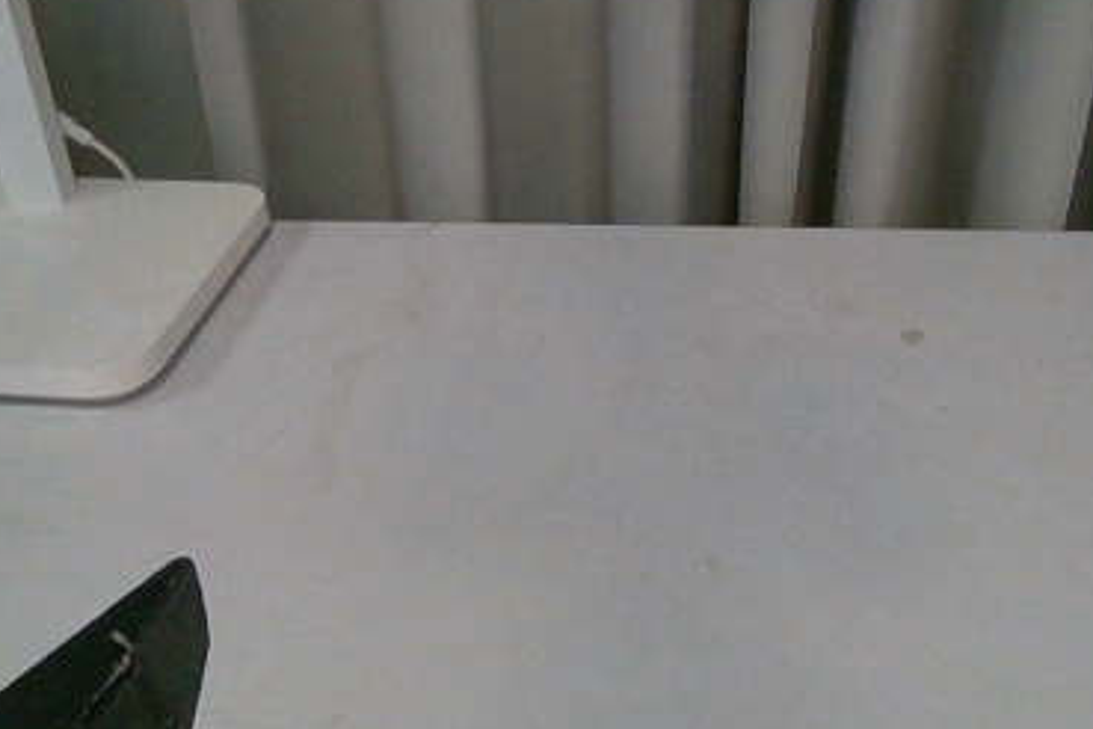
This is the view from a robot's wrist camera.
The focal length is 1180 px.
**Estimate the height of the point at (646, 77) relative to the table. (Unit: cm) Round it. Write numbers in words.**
Seven centimetres.

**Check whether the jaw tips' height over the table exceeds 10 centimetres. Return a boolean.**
True.

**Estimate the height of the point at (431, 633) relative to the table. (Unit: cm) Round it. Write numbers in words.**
Zero centimetres.

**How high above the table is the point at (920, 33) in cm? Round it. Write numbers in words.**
Ten centimetres.

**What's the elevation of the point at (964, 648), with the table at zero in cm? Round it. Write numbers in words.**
Zero centimetres.

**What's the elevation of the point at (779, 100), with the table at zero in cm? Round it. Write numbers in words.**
Six centimetres.

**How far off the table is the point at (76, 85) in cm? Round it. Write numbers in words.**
Six centimetres.

